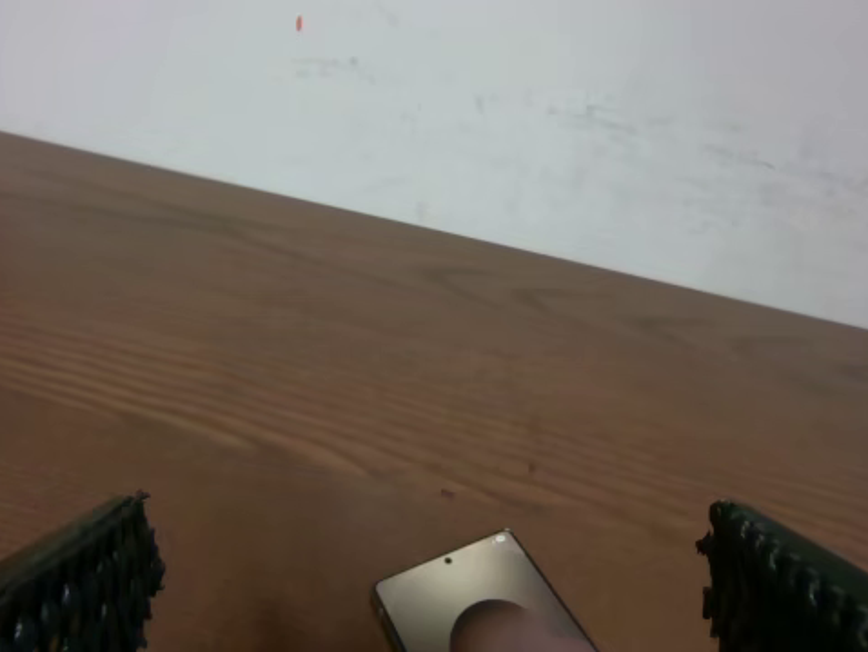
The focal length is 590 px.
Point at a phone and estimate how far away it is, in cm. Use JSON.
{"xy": [471, 603], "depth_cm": 25.7}
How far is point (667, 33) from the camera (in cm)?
50.6
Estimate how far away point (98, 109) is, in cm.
59.3
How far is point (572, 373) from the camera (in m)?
0.443
